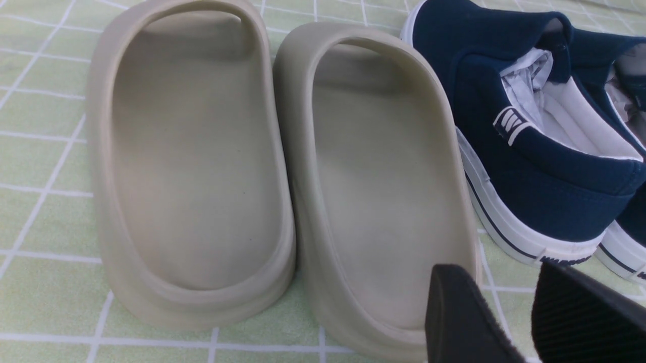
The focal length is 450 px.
distance camera the navy shoes at pixel <535, 152>
About 282 mm
Order the spot at pixel <356, 319> and the tan slides at pixel <373, 191> by distance to the camera: which is closest?
The spot at pixel <356, 319>
Compute the depth of the spot at pixel <217, 84> in camera coordinates.
About 322 mm
So how far away from us is the spot at pixel <528, 69> in this picture?
About 357 mm
Range to the spot at pixel <316, 15>?
About 479 mm
Can you estimate how far the navy shoes at pixel <535, 152> is from the tan slides at pixel <373, 191>?
About 102 mm
What is the true 3D distance from the spot at pixel <107, 41> to the spot at pixel <303, 85>?
About 125 mm
